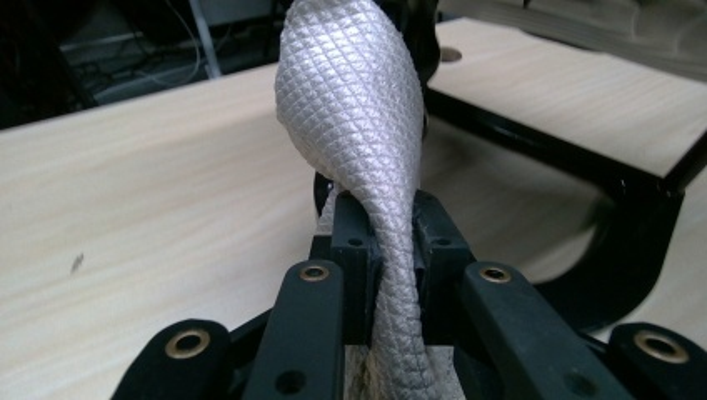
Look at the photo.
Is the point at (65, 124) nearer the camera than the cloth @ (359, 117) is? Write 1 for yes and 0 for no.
0
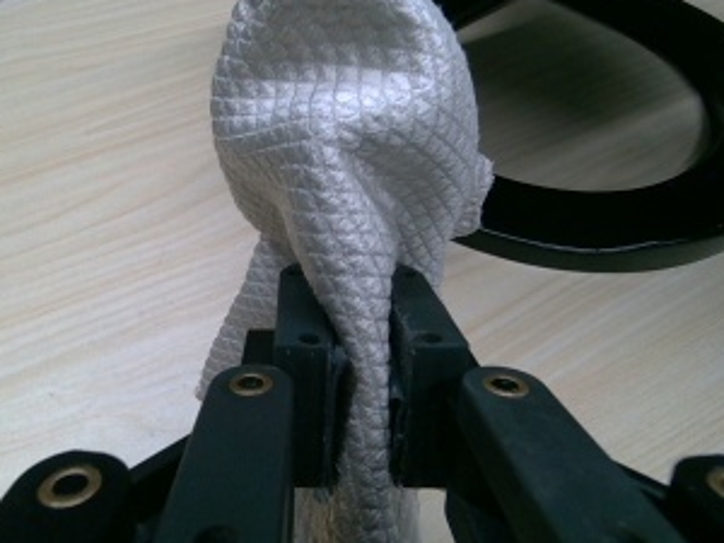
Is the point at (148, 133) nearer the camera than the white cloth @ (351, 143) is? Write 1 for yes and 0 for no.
0
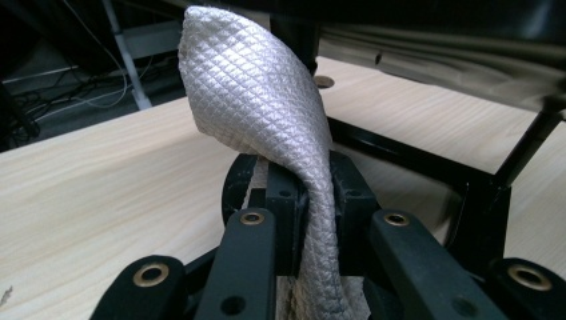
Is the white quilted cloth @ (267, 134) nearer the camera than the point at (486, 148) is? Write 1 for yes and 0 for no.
1
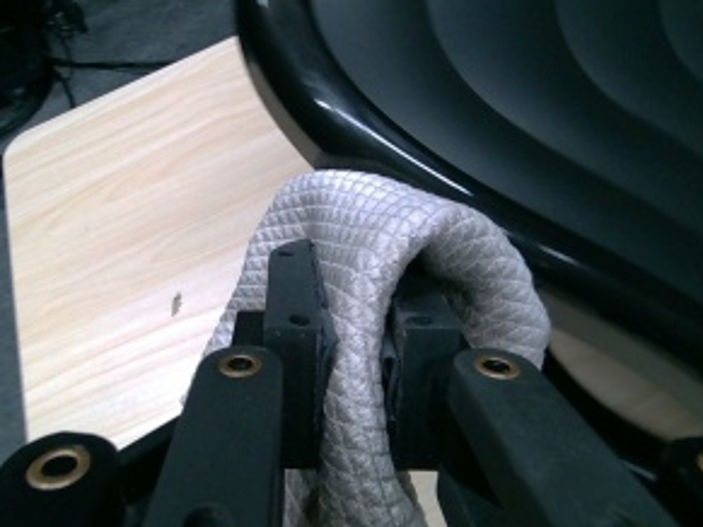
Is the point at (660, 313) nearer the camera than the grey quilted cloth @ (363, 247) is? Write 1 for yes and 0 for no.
0
